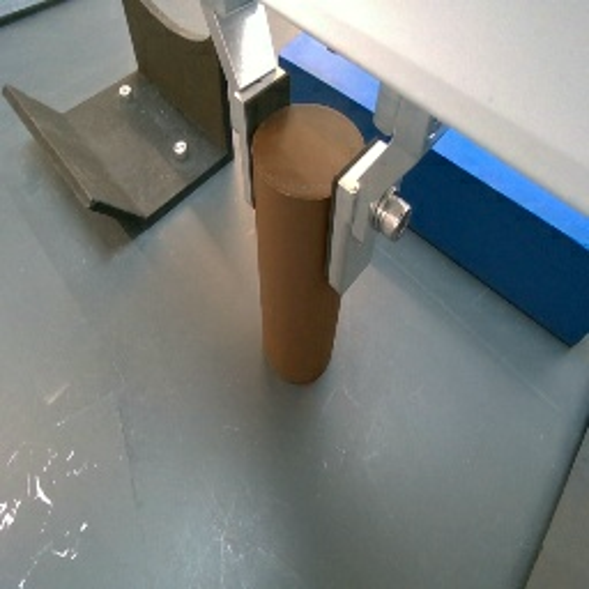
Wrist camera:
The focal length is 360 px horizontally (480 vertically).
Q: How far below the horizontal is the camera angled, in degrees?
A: 55°.
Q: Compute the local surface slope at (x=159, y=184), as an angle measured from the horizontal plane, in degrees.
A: 0°.
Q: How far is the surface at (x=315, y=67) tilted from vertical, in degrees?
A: 89°.
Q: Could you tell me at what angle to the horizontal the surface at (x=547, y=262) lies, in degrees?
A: 90°.
